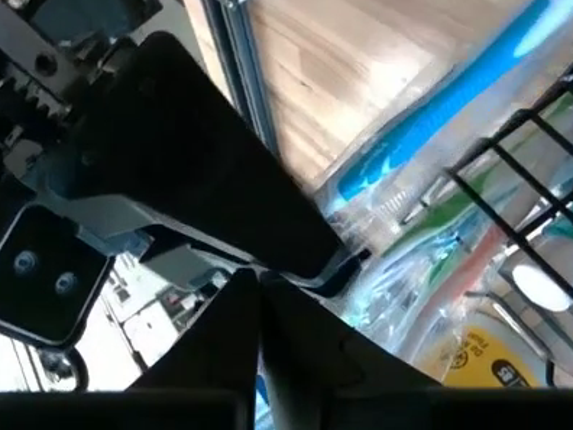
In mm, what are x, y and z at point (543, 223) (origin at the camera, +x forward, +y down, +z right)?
(197, 3, 99)

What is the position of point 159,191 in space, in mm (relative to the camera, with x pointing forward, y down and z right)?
(124, -6, -35)

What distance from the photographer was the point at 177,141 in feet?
0.42

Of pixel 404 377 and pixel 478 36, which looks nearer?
pixel 404 377

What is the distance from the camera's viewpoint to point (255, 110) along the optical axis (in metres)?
0.63

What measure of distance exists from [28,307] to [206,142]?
9.5cm

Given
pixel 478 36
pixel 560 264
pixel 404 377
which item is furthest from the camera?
pixel 478 36

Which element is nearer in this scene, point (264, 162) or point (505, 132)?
point (264, 162)

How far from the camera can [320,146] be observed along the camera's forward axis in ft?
1.86

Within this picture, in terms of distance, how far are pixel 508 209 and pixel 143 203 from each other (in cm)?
15.2

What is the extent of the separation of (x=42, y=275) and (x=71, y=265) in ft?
0.04

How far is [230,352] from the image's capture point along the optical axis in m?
0.07

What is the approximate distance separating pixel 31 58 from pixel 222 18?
1.515ft

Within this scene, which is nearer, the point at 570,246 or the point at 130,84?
the point at 130,84

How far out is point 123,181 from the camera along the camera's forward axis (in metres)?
0.12

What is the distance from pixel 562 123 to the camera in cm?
21.4

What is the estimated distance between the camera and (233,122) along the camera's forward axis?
12.6cm

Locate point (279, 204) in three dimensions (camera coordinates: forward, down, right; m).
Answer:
(0.118, -0.003, -0.002)

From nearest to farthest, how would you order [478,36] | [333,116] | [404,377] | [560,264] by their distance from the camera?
[404,377], [560,264], [478,36], [333,116]

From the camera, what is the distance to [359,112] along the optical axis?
0.44 meters

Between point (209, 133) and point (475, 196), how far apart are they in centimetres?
12.7

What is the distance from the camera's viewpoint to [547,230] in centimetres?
19.9

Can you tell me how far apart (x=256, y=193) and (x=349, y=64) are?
316 millimetres
